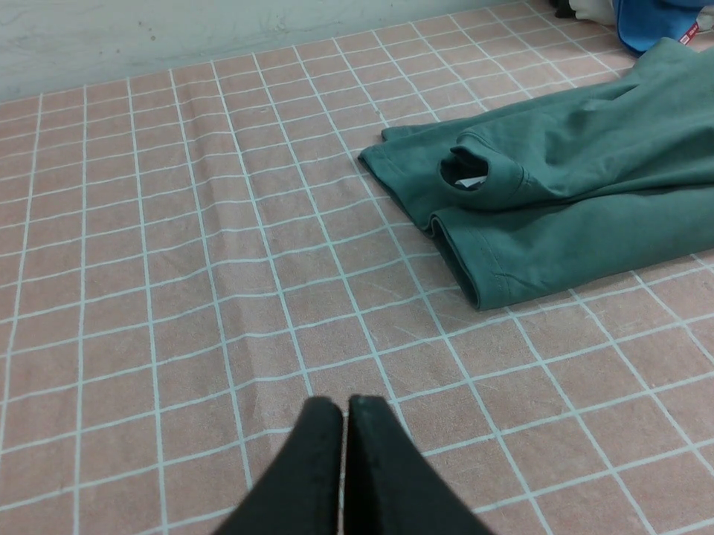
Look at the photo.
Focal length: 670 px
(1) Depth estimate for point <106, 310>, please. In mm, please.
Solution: roughly 481 mm
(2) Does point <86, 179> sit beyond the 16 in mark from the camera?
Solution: yes
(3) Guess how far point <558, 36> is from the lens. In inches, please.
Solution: roughly 30.0 in
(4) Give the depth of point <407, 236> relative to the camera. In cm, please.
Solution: roughly 51.8 cm
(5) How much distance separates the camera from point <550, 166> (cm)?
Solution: roughly 51.8 cm
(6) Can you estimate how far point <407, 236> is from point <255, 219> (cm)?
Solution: roughly 12.8 cm
